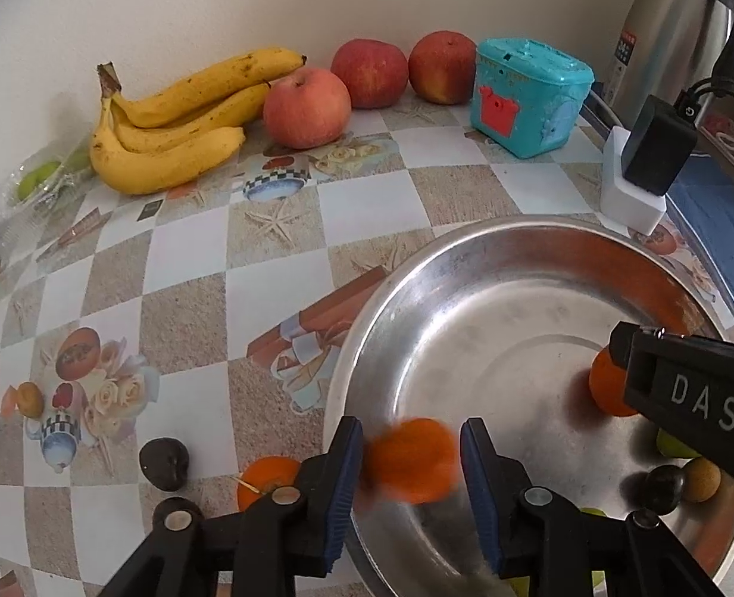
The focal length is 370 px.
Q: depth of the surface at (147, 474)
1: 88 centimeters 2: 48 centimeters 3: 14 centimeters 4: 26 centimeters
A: 3
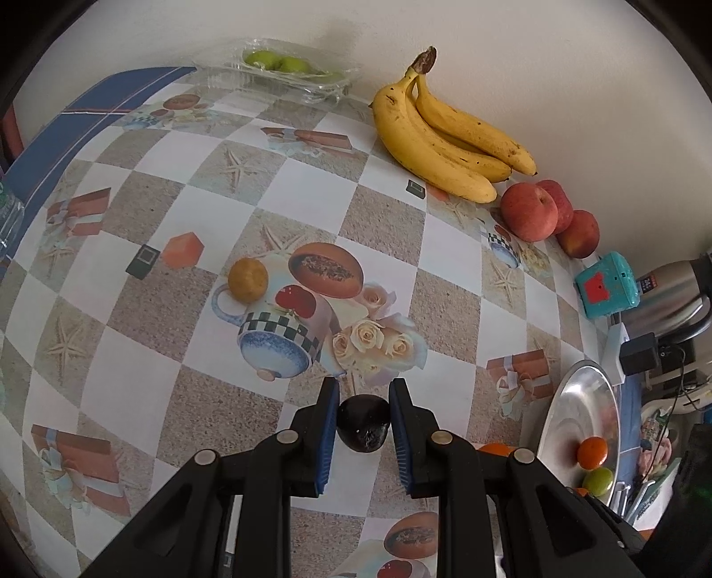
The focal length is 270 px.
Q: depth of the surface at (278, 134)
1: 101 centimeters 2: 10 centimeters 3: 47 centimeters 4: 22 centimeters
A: 4
